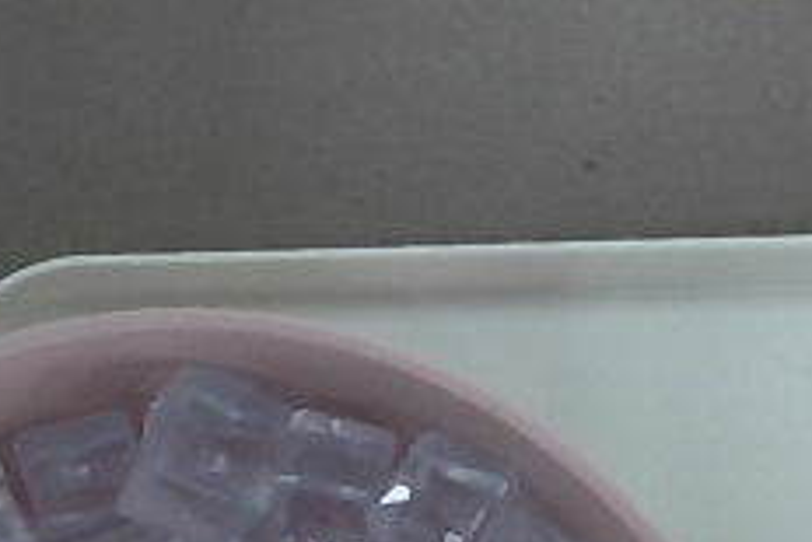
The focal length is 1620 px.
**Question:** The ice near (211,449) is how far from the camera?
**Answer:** 0.280 metres or so.

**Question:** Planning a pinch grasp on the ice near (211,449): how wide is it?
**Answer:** 0.024 metres, roughly.

